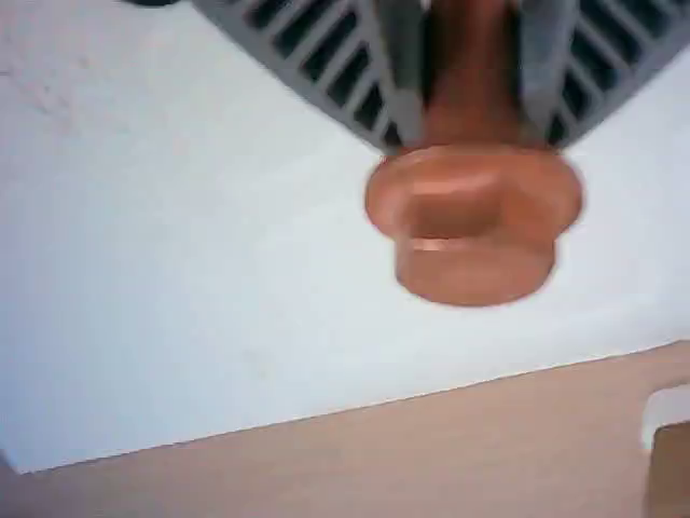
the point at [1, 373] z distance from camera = 24 centimeters
